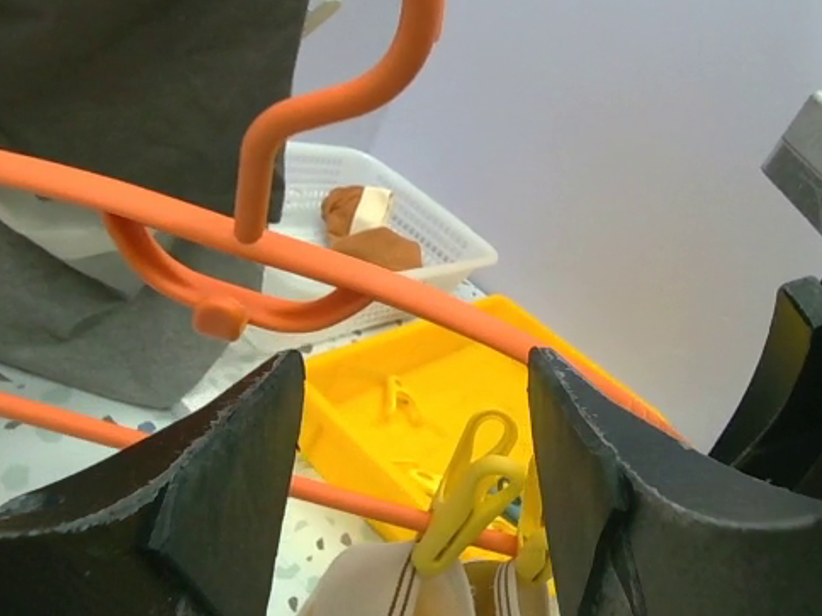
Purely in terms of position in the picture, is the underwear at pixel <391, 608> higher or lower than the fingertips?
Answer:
lower
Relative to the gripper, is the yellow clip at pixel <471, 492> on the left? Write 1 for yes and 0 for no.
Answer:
0
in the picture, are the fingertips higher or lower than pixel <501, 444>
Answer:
higher
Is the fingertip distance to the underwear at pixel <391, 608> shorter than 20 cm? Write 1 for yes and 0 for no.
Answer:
1
